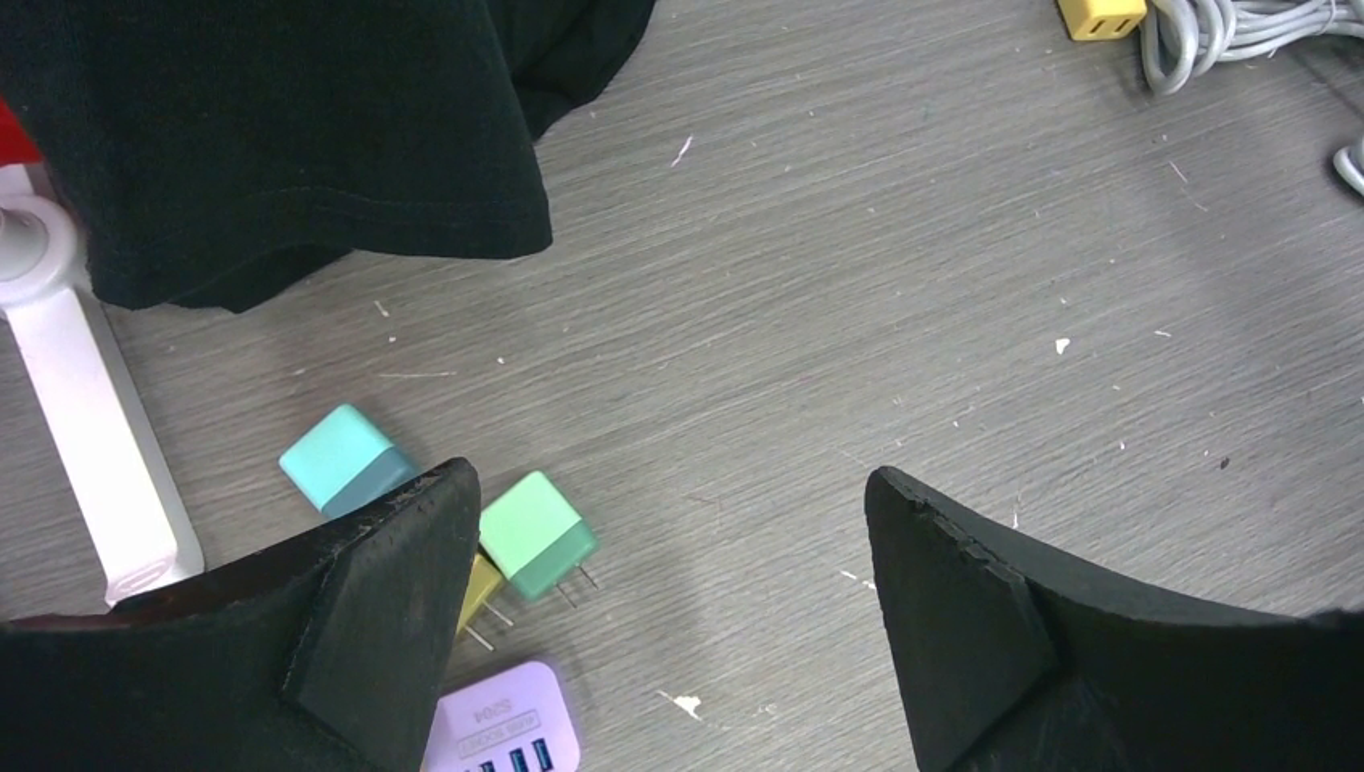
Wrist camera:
To grasp the teal plug seen at (538, 539), the gripper must open about 40 mm.
The teal plug seen at (538, 539) appears at a camera distance of 306 mm.
A string stretched from the teal plug seen at (538, 539) to the purple power strip seen at (499, 727) would measure 77 mm.
